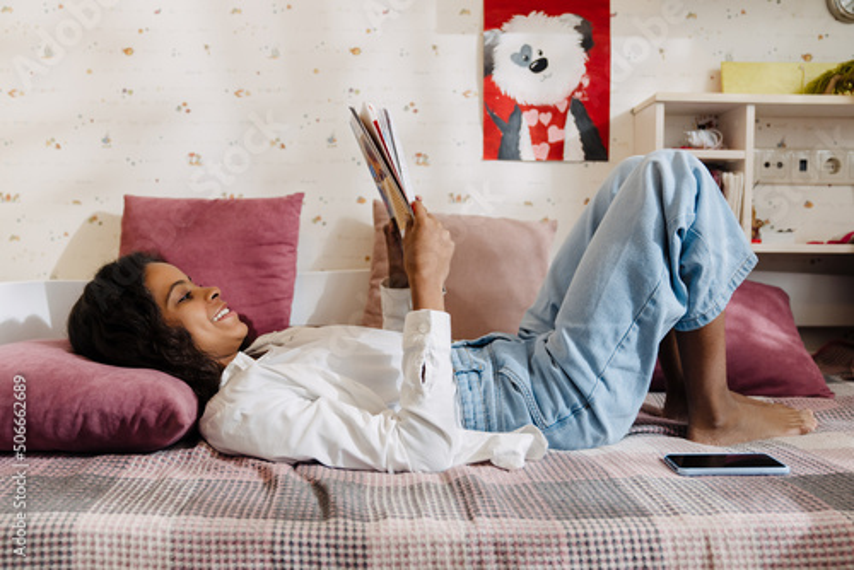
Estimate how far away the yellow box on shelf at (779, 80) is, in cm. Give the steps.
Edges: (720, 64), (837, 66)
True size: about 36.5 cm
Apparent size = sqrt((837 - 720)^2 + (66 - 64)^2) = 117 px
Focal length: about 690 px
Distance = focal length * true size / apparent size = 690 * 36.5 / 117 = 215.3 cm
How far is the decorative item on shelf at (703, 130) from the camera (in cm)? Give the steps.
Edges: (684, 134), (722, 134)
True size: about 11.7 cm
Apparent size = 722 - 684 = 38 px
Distance = focal length * true size / apparent size = 690 * 11.7 / 38 = 212.4 cm
